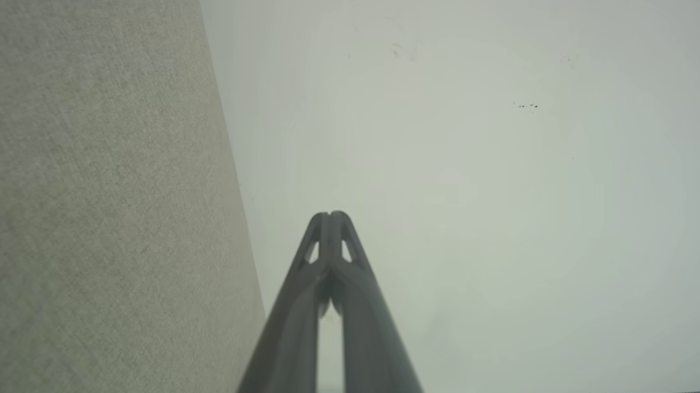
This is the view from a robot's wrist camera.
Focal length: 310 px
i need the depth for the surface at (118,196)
Approximately 17.9 centimeters.

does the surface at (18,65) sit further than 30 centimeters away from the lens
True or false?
False

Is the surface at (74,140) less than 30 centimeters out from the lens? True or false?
True

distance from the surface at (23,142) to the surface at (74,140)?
2.6 centimeters or so.

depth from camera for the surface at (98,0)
Estimated at 16.0 centimeters.

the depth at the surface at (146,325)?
It's 20.6 centimeters away.

